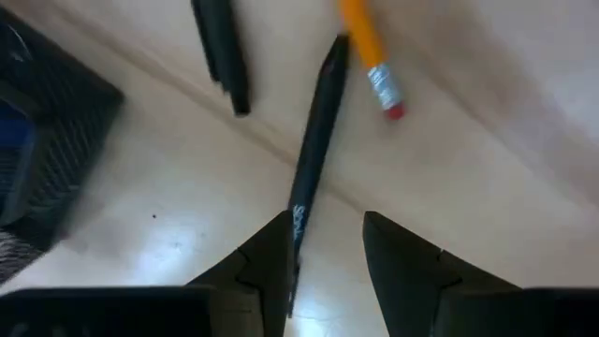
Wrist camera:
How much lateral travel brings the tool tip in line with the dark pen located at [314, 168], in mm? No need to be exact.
5 mm to the left

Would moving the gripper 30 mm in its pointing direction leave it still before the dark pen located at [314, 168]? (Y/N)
N

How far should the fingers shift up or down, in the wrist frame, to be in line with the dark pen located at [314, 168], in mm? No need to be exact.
15 mm up

